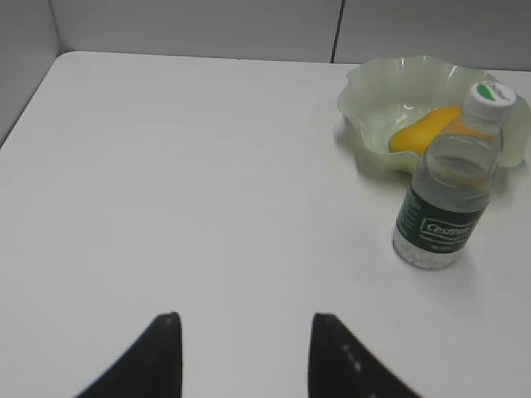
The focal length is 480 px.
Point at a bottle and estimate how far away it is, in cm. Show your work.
Pixel: (446, 199)
Opposite edges: (411, 264), (504, 86)
Apparent span = √((504 - 411)² + (264 - 86)²) = 201 px
Physical span ≈ 16.9 cm
Depth = focal length × physical span / apparent span = 480 × 16.9 / 201 = 40.4 cm
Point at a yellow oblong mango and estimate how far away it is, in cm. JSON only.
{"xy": [414, 138], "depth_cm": 51.3}
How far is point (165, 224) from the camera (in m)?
0.476
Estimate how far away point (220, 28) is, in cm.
67.8
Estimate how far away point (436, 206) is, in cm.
39.3
